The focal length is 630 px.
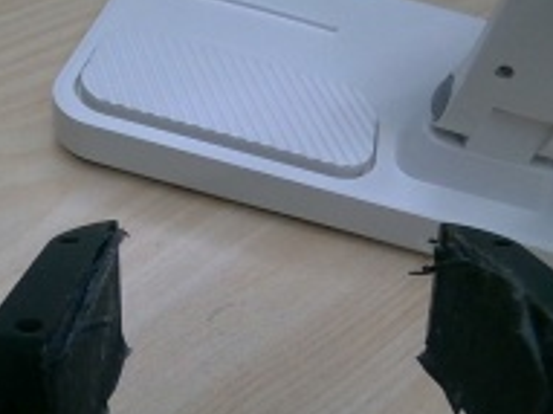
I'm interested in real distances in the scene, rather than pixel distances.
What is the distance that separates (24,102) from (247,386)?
0.376 feet

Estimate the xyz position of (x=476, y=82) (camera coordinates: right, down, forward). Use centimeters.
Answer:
(5.2, -3.3, 17.2)

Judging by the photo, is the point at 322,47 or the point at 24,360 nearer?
the point at 24,360

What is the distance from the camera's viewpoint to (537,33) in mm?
162

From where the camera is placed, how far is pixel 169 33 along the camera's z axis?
207mm

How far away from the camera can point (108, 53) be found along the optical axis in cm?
18.9

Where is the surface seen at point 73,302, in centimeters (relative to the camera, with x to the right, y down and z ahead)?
(-2.3, 1.1, 7.0)

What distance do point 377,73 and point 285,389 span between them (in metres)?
0.114

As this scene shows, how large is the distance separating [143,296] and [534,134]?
0.380 feet

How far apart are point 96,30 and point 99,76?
29mm

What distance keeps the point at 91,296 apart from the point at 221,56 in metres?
0.143

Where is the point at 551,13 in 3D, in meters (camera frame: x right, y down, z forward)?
(0.065, -0.046, 0.158)

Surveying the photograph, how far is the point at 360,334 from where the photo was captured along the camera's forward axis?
0.165 metres

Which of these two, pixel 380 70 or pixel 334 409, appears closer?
pixel 334 409

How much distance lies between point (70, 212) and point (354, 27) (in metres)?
0.123

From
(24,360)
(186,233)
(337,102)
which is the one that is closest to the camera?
(24,360)

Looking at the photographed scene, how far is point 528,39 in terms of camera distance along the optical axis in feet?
0.536

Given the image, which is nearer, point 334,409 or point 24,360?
point 24,360

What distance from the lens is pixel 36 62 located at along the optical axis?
0.681 feet

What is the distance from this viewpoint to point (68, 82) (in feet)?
0.594

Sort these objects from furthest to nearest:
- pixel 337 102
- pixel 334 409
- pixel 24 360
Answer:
pixel 337 102 → pixel 334 409 → pixel 24 360

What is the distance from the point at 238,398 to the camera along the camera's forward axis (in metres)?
0.146

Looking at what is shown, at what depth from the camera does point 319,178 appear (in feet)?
0.596
